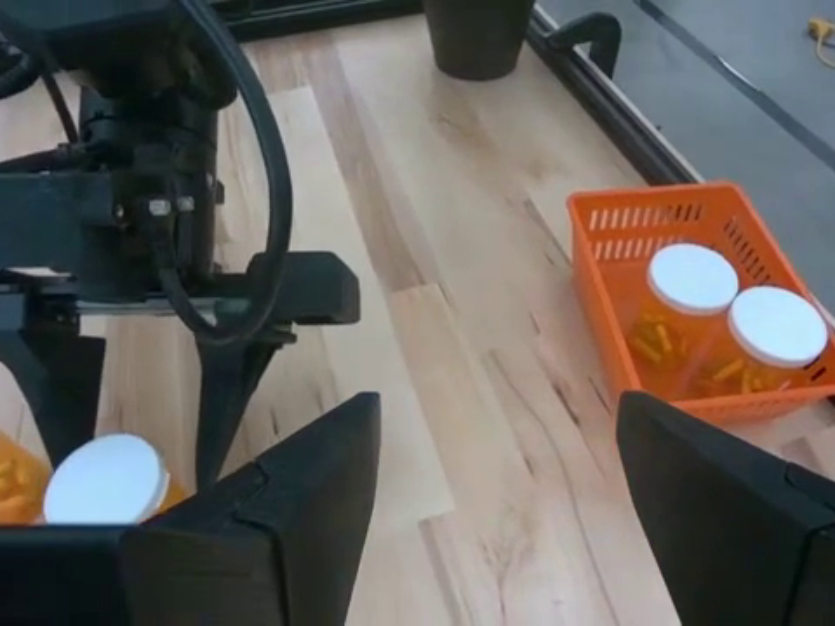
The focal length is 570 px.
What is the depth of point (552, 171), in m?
0.452
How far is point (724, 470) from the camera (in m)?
0.073
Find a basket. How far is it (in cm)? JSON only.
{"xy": [628, 219], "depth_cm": 36.4}
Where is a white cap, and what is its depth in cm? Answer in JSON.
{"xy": [780, 329], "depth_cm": 27.3}
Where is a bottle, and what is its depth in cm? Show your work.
Pixel: (115, 486)
Opposite edges: (53, 479), (174, 479)
Span in the image = 174 - 53 = 121 px
Actual span: about 4.7 cm
Distance = focal length * actual span / span in the image = 570 * 4.7 / 121 = 22.1 cm
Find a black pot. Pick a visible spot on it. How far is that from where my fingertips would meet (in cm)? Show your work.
Where the fingertips would meet: at (502, 413), depth: about 10.9 cm
Black pot: at (477, 26), depth: about 48.1 cm
Ahead = object depth - fingertip depth = 48.1 - 10.9 = 37.2 cm
Right of the fingertips: about 1.5 cm
Down from the fingertips: about -26.6 cm
Straight-line distance = sqrt(ahead^2 + right^2 + down^2) = sqrt(37.2^2 + 1.5^2 + (-26.6)^2) = 45.8 cm
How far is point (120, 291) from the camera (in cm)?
22.9
